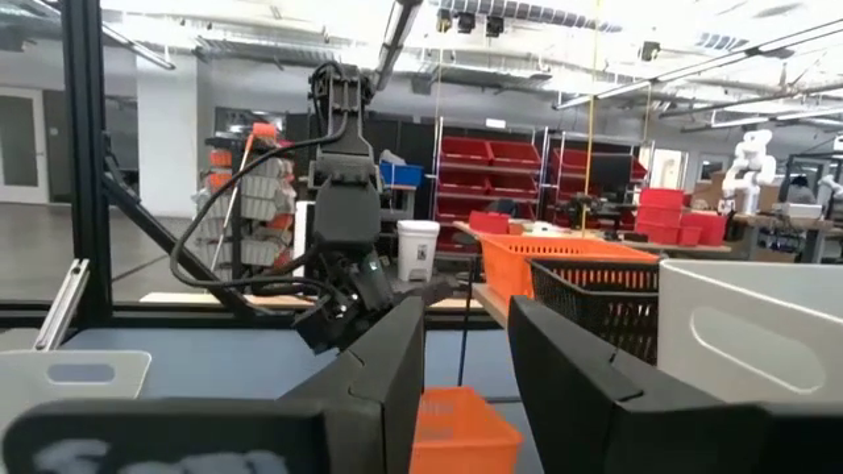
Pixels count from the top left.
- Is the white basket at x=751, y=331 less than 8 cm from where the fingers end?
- nope
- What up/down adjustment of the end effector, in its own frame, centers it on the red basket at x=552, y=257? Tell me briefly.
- Move 9.2 cm down.
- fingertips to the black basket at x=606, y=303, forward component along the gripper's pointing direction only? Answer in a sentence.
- Looking down the gripper's axis, the fingertips are behind the black basket at x=606, y=303 by 14.2 cm.
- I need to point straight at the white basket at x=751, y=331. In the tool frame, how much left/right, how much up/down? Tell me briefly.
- You'd move 12.1 cm to the right and 3.9 cm down.
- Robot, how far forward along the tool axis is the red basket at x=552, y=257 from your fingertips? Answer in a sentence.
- Counting only the direction the gripper points, the red basket at x=552, y=257 is ahead of the jaw tips by 25.1 cm.
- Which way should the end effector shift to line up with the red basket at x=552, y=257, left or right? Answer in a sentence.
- To line up with the red basket at x=552, y=257, the gripper must shift right.
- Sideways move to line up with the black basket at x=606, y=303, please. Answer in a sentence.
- The horizontal offset in the image from the tool tip to the black basket at x=606, y=303 is 10.5 cm to the right.
